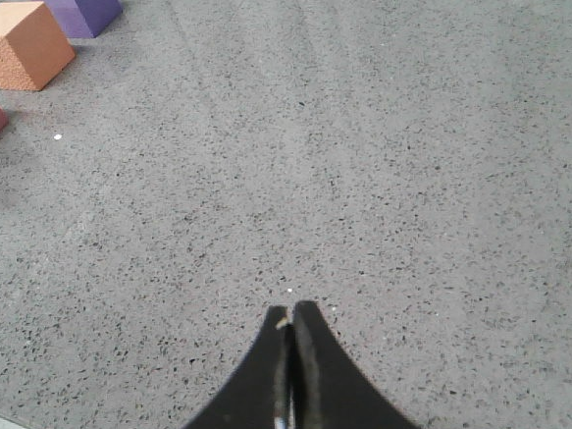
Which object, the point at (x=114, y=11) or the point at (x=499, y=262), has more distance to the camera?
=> The point at (x=114, y=11) sits farther back.
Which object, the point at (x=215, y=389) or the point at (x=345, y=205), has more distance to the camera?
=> The point at (x=345, y=205) sits farther back.
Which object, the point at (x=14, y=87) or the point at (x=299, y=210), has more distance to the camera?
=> The point at (x=14, y=87) sits farther back.
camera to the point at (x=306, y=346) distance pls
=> 3.6 inches, roughly.
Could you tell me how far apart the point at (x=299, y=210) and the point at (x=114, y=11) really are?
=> About 15.3 inches, straight-line.
